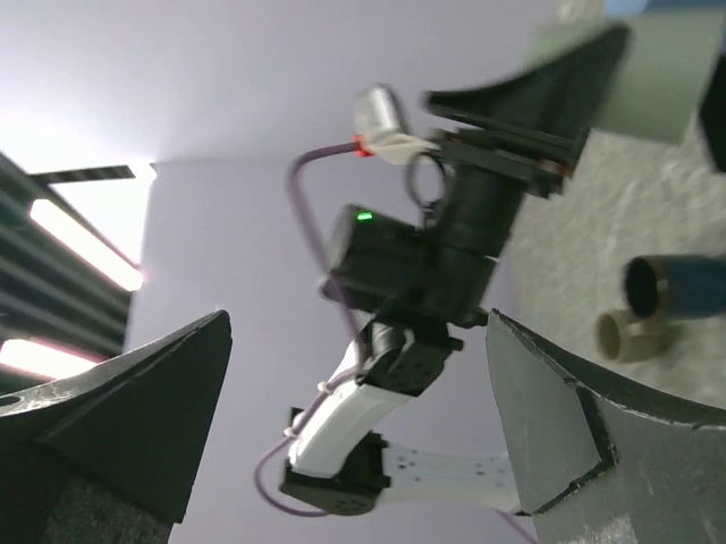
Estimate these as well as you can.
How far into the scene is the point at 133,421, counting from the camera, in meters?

0.092 m

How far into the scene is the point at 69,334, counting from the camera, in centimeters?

243.0 cm

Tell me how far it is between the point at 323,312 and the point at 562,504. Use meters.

0.921 m

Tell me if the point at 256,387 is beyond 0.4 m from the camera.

yes

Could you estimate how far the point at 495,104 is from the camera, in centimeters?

27.6 cm

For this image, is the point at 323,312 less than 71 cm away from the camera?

no

